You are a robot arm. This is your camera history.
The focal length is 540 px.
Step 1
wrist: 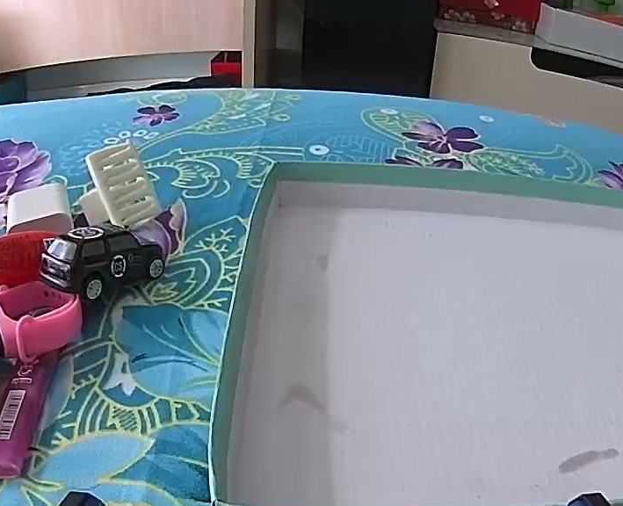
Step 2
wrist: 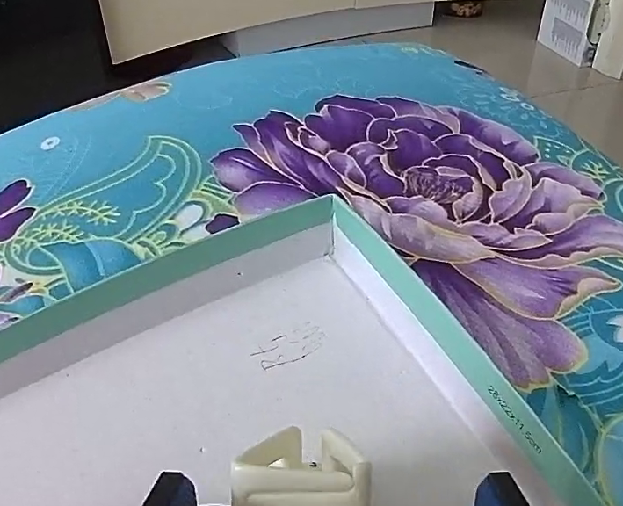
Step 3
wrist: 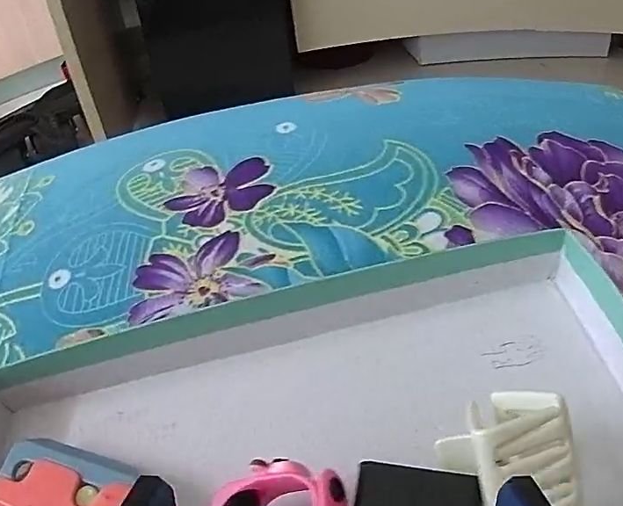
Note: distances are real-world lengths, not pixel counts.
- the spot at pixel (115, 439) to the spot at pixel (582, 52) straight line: 1.661 meters
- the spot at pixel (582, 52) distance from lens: 1.418 meters
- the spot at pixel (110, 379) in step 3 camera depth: 0.234 meters
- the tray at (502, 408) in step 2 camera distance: 0.156 meters
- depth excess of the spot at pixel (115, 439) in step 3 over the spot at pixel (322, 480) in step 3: 0.066 meters
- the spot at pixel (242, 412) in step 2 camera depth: 0.183 meters
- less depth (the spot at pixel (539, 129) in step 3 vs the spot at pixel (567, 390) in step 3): the spot at pixel (567, 390) in step 3
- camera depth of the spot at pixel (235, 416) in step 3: 0.217 meters
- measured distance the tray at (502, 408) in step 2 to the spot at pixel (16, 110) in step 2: 1.240 meters
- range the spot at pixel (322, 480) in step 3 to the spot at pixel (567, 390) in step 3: 0.119 meters
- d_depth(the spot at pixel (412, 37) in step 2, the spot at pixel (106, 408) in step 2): 1.341 meters
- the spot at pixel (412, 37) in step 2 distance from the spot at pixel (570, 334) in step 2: 1.511 meters
